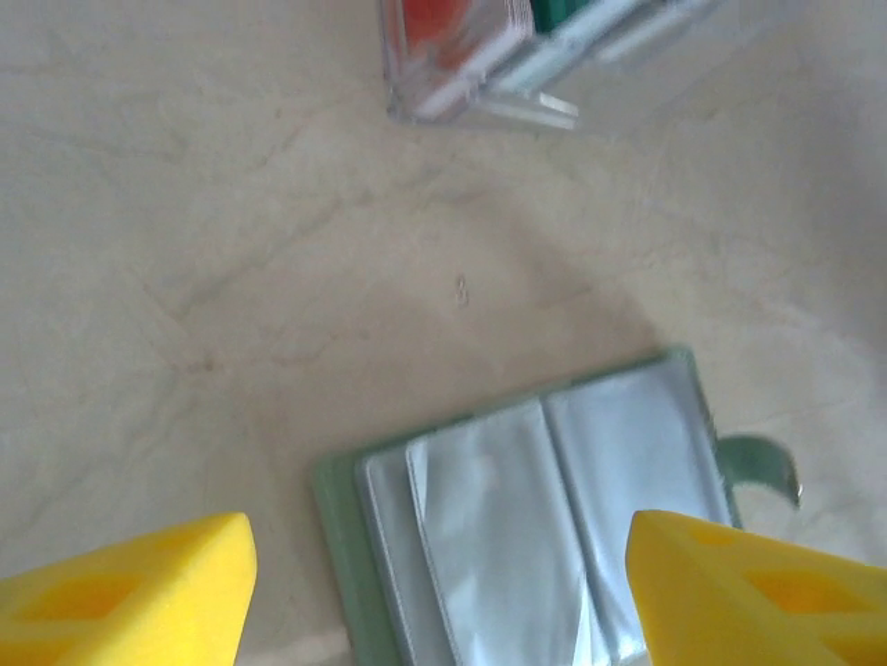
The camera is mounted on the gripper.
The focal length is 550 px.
From the hand camera's perspective, the red card at (x=437, y=20) is offset from the gripper centerline by 8.7 cm up.
In the pointing direction, the distance still to close between the jaws and the red card at (x=437, y=20) is 13.4 cm.
